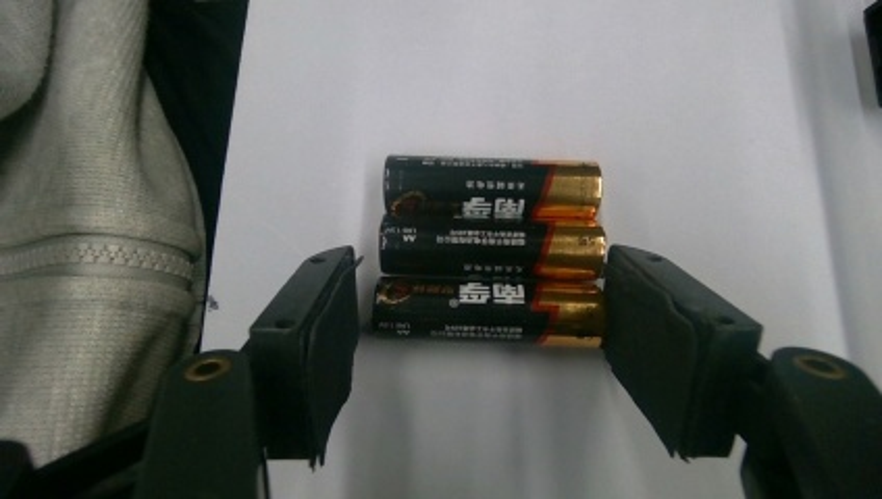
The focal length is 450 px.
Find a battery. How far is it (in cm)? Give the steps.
Pixel: (454, 188)
Endpoints: (385, 186), (600, 191)
Span in the image = sqrt((600 - 385)**2 + (191 - 186)**2) = 215 px
Actual span ~ 4.8 cm
Distance from the camera = focal length * actual span / span in the image = 450 * 4.8 / 215 = 10.0 cm
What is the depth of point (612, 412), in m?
0.103
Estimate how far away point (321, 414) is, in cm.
7.0
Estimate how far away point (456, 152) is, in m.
0.117
